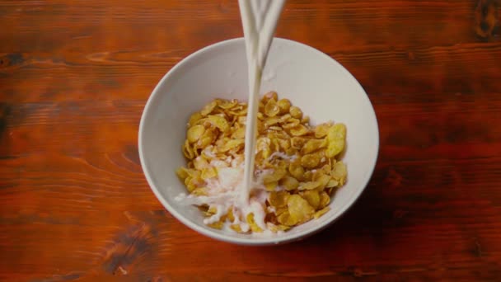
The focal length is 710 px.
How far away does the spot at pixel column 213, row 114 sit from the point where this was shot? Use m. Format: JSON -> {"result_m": 0.501}
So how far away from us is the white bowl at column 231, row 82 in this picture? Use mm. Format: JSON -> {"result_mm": 505}
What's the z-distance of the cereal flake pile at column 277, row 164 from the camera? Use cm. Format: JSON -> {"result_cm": 47.4}
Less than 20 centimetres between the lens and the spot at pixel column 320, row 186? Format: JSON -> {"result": false}
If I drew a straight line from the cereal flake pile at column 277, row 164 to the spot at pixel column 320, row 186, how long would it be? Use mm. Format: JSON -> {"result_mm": 35}
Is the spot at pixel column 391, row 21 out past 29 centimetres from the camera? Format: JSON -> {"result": true}
